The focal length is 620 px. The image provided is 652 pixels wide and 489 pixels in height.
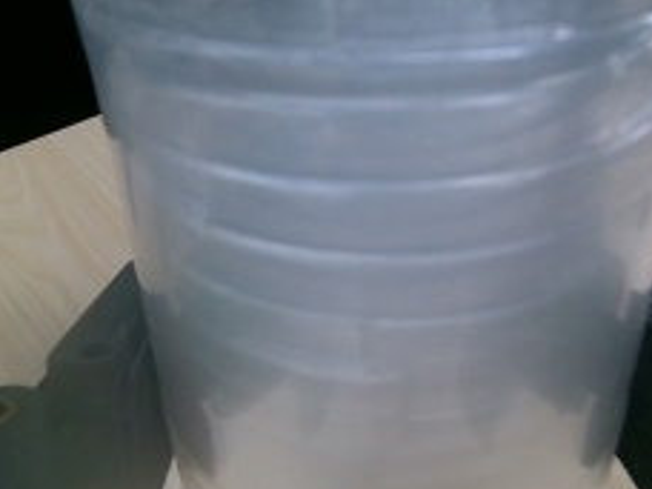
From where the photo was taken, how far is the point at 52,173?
40.1 cm

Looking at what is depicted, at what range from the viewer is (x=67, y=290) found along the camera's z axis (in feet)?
1.011

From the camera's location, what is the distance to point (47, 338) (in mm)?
283

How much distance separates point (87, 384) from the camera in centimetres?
6.9

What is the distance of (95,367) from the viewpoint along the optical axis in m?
0.070

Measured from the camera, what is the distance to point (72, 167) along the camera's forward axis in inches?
15.96

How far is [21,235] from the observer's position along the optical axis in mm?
349

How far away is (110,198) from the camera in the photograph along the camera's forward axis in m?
0.371
